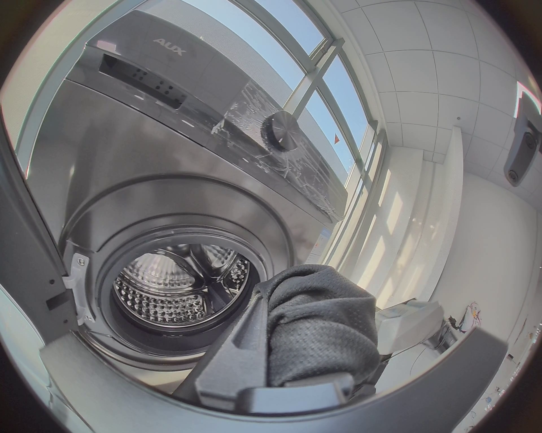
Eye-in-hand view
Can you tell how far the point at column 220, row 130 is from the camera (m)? The camera sees the point at column 220, row 130 at a depth of 0.15 m.
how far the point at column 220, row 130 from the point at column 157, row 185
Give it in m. A straight line from the point at column 220, row 130 to the point at column 157, row 185 would be 0.10 m long.
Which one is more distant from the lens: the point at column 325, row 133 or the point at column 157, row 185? Seen from the camera, of the point at column 325, row 133 and the point at column 157, row 185 the further one is the point at column 325, row 133.
